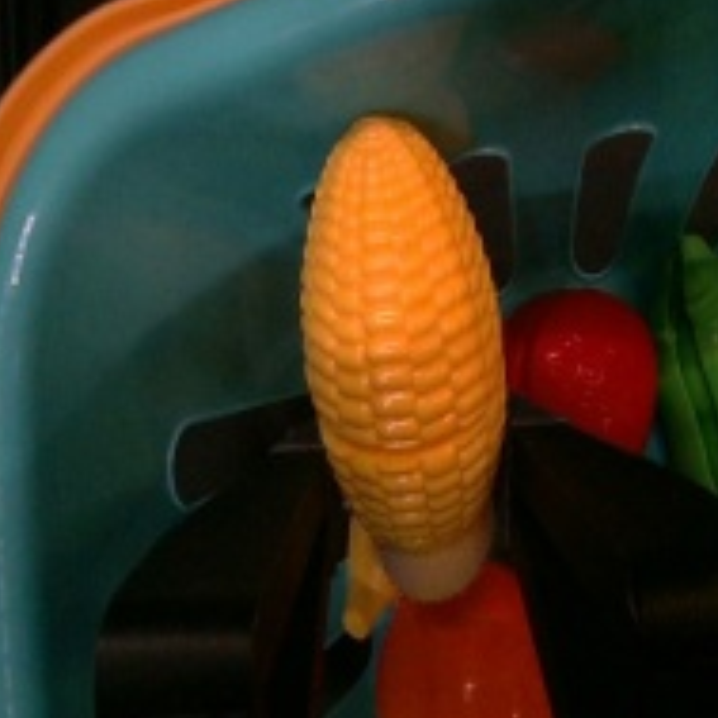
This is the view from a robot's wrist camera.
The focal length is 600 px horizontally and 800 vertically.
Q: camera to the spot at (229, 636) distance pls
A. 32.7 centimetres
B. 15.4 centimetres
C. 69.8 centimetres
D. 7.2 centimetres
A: D. 7.2 centimetres
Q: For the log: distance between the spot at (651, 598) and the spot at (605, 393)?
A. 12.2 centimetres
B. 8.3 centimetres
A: B. 8.3 centimetres
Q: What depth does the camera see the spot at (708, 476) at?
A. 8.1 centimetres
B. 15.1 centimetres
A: B. 15.1 centimetres
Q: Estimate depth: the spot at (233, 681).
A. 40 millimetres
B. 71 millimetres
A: B. 71 millimetres
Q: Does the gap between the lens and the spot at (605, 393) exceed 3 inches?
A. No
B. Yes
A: B. Yes
